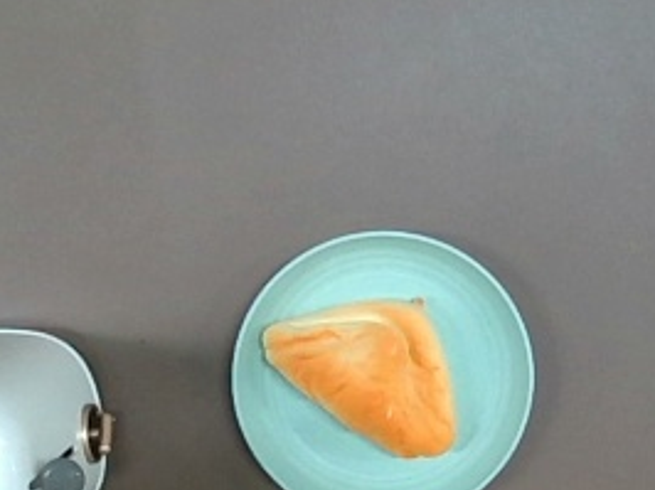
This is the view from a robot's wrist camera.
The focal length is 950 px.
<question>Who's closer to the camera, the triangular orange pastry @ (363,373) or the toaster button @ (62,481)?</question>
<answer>The toaster button</answer>
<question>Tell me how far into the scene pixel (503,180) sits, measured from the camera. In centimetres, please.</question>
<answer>~63.1cm</answer>
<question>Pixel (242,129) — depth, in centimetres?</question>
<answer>~63.5cm</answer>
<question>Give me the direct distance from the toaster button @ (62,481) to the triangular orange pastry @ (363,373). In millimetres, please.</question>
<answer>~195mm</answer>
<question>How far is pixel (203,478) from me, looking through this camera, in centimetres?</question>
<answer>~65.4cm</answer>
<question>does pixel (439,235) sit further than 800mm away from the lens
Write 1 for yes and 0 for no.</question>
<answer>0</answer>
